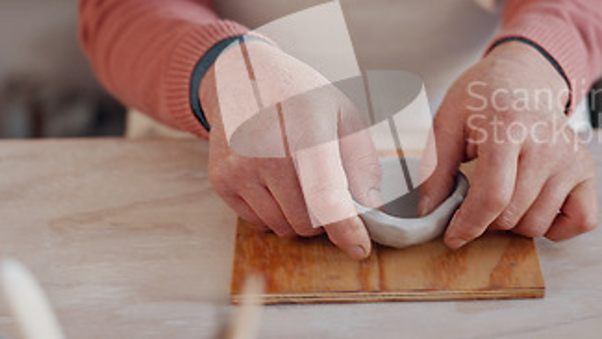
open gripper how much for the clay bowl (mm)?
roughly 83 mm

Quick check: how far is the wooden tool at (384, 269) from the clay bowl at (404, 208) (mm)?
roughly 64 mm

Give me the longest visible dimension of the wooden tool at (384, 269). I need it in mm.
roughly 234 mm

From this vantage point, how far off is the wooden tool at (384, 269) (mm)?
roughly 1071 mm

